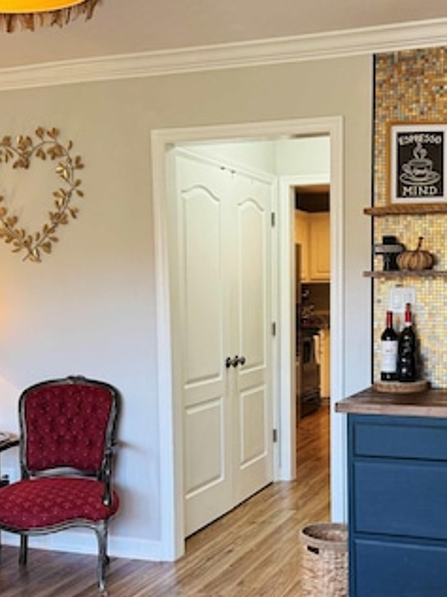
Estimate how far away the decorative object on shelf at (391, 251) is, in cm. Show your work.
Edges: (389, 234), (389, 271)
True size ~ 16.1 cm
Apparent size = 271 - 234 = 37 px
Focal length ~ 830 px
Depth = focal length * true size / apparent size = 830 * 16.1 / 37 = 361.2 cm
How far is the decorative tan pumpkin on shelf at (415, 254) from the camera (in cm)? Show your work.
Edges: (397, 259), (437, 259)
True size ~ 17.3 cm
Apparent size = 437 - 397 = 40 px
Depth = focal length * true size / apparent size = 830 * 17.3 / 40 = 359.0 cm
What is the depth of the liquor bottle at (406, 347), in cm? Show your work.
Edges: (409, 303), (406, 382)
True size ~ 34.5 cm
Apparent size = sqrt((409 - 406)**2 + (382 - 303)**2) = 79 px
Depth = focal length * true size / apparent size = 830 * 34.5 / 79 = 362.5 cm
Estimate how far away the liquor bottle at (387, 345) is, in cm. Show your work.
Edges: (390, 310), (387, 380)
True size ~ 30.8 cm
Apparent size = sqrt((390 - 387)**2 + (380 - 310)**2) = 70 px
Depth = focal length * true size / apparent size = 830 * 30.8 / 70 = 365.2 cm
